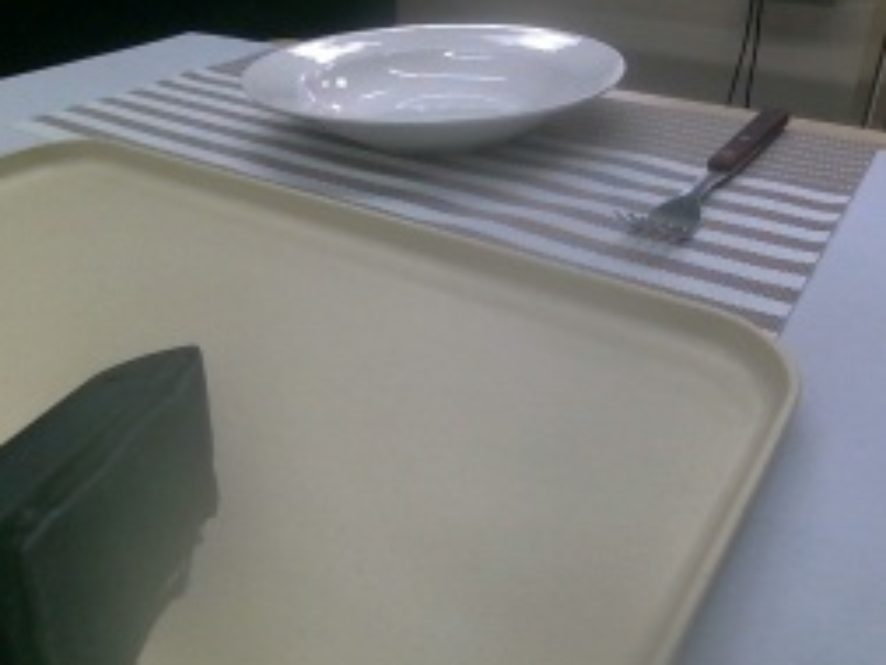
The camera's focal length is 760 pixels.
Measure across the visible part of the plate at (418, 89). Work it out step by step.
True size ≈ 18.7 cm
Edges: (246, 89), (607, 89)
Size in pixels = 607 − 246 = 361 px
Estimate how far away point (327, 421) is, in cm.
21.5
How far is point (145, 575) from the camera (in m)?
0.071
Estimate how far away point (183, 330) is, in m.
0.255
